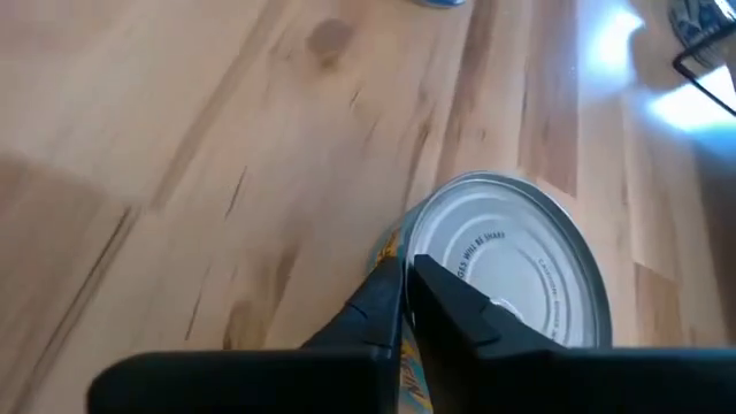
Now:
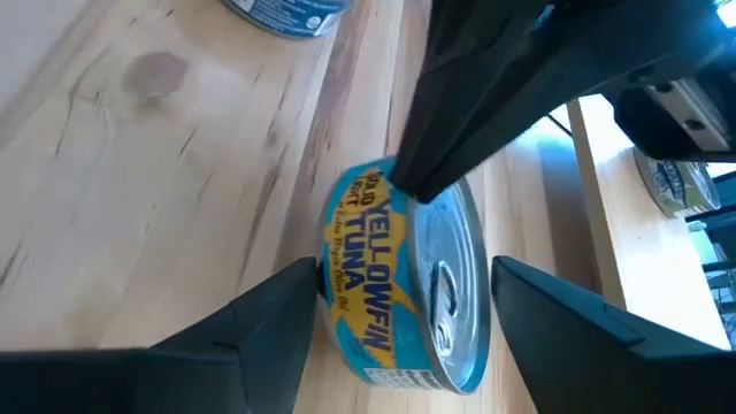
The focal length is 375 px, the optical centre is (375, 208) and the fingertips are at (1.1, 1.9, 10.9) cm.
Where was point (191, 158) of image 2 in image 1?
[359, 108]
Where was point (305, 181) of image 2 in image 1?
[455, 133]
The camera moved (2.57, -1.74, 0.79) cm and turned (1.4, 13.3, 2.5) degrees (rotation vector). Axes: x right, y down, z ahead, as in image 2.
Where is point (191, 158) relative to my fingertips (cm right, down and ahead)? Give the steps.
In image 1: (359, 108)
Lens distortion: small
With the camera's turn undone = (359, 108) rotated by (-1.4, -13.3, -2.5) degrees = (265, 117)
Disparity in x = 265 - 191 = 74 px
Pixels from centre = 265 - 375 = -110 px
Depth = (focal length · move right - pixels from centre · move ahead) / disparity = (375 · 2.57 - (-110) · 0.79) / 74 = (963.75 - (-86.9)) / 74 = 1050.65 / 74 = 14.2 cm
Right of the camera = (x - centre x) · depth / focal length = (191 - 375) · 14.2 / 375 = -7.0 cm
Down from the camera = (y - centre y) · depth / focal length = (158 - 208) · 14.2 / 375 = -1.9 cm
Offset = (right, down, depth) - fingertips = (-7.0, -1.9, 14.2) - (1.1, 1.9, 10.9) = (-8.1, -3.8, 3.3) cm
Between the fingers? no
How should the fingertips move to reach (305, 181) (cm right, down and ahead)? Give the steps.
In image 1: (455, 133)
Lens distortion: small
With the camera's turn undone = (455, 133) rotated by (-1.4, -13.3, -2.5) degrees = (364, 143)
Disparity in x = 364 - 305 = 59 px
Pixels from centre = 364 - 375 = -11 px
Depth = (focal length · move right - pixels from centre · move ahead) / disparity = (375 · 2.57 - (-11) · 0.79) / 59 = (963.75 - (-8.69)) / 59 = 972.44 / 59 = 16.5 cm
Right of the camera = (x - centre x) · depth / focal length = (305 - 375) · 16.5 / 375 = -3.1 cm
Down from the camera = (y - centre y) · depth / focal length = (181 - 208) · 16.5 / 375 = -1.2 cm
Offset = (right, down, depth) - fingertips = (-3.1, -1.2, 16.5) - (1.1, 1.9, 10.9) = (-4.2, -3.1, 5.6) cm
Between the fingers? no
